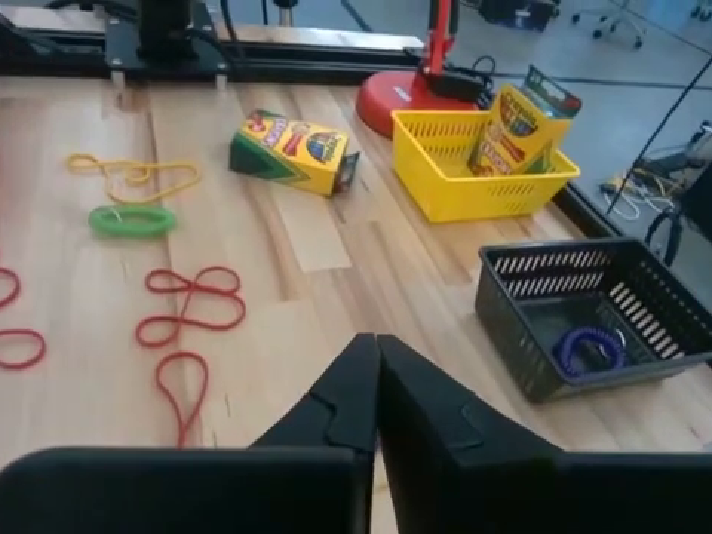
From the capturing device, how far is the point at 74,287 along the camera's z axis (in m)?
0.310

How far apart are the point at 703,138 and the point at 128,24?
329.2cm

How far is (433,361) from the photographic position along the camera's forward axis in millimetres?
333

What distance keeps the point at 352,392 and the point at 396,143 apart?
41.0cm

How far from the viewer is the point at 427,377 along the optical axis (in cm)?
8.2

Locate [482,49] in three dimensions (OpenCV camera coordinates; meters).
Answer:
(0.881, -1.513, 3.377)

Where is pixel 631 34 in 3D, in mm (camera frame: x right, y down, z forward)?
(2457, -2074, 4367)

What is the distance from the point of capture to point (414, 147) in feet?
1.402

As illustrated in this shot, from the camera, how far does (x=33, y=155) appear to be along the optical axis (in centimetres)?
39.3

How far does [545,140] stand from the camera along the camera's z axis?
43.1 centimetres

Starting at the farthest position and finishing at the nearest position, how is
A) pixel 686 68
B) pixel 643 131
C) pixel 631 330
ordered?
1. pixel 686 68
2. pixel 643 131
3. pixel 631 330

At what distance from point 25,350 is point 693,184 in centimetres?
275.8

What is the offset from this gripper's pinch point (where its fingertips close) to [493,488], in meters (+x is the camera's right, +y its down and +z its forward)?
(0.007, 0.002, -0.063)

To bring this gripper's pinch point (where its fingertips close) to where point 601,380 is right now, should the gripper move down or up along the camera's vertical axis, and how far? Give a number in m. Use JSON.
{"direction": "down", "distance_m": 0.047}

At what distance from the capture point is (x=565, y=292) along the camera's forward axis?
1.314ft

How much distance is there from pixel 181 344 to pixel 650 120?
3.554 metres

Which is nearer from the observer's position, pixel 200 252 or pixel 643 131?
pixel 200 252

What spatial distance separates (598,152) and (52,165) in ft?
9.070

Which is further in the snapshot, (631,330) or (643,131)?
(643,131)

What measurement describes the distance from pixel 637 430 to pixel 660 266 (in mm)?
131

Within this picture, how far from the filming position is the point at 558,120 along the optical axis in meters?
0.420

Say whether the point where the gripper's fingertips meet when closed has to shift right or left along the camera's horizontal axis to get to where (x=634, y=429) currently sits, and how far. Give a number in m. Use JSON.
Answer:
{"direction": "right", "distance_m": 0.182}

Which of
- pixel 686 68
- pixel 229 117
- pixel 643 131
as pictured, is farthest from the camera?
pixel 686 68

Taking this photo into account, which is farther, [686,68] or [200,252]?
[686,68]

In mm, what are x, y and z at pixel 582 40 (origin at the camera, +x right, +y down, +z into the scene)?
(1872, -1874, 4038)

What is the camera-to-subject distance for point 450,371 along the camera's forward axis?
0.329m

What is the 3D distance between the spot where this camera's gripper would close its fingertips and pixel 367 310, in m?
0.242
